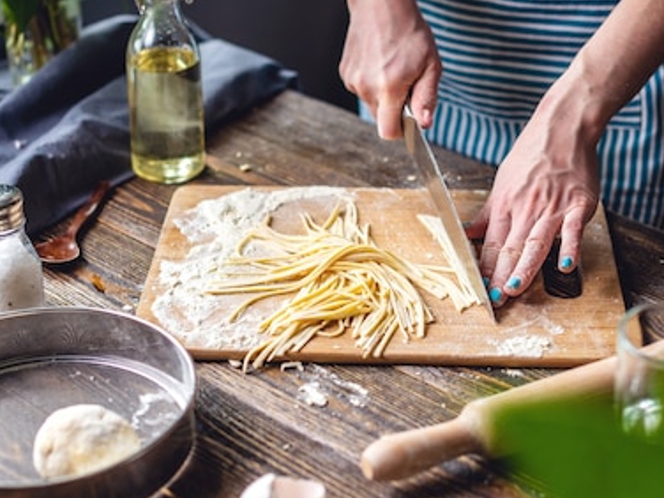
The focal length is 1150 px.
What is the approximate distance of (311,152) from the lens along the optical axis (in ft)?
5.84

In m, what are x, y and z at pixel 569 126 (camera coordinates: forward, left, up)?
(1.57, -0.33, 0.17)

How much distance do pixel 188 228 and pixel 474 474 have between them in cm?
61

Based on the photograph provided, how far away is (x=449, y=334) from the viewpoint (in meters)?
1.32

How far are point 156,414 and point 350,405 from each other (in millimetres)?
202

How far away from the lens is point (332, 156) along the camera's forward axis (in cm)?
177

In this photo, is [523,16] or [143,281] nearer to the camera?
[143,281]

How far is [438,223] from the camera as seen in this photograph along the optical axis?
5.11 ft

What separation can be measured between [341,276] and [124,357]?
0.30 m

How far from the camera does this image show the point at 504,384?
1.25 metres

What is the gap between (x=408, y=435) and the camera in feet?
3.49

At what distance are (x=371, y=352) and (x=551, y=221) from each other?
0.33 meters

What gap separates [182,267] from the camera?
1.46m

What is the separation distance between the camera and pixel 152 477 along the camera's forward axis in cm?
106

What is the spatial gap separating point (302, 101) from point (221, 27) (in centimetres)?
94

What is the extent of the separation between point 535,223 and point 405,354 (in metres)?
0.30

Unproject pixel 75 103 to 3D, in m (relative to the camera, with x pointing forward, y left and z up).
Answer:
(1.87, 0.42, 0.24)

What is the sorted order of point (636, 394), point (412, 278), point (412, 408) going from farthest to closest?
point (412, 278), point (412, 408), point (636, 394)

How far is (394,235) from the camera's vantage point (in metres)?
1.54

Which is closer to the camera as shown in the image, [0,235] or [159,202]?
[0,235]

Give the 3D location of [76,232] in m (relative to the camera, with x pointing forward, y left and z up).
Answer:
(1.55, 0.34, 0.02)

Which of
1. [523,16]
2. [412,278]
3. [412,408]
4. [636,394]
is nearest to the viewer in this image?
[636,394]

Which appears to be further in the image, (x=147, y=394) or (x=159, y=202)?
(x=159, y=202)
